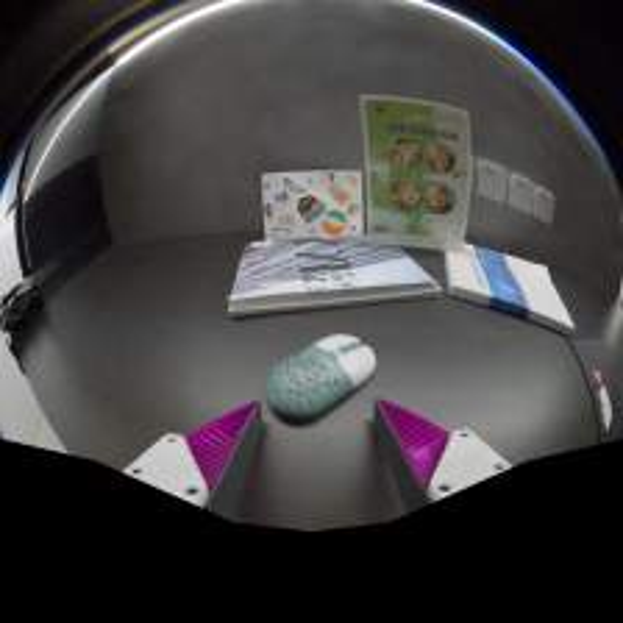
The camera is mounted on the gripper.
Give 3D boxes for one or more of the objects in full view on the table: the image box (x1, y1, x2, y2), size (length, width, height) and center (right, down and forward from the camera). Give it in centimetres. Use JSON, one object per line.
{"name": "green and white computer mouse", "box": [267, 334, 375, 423], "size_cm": [10.2, 5.6, 2.8], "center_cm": [0.9, 5.9, 21.2]}

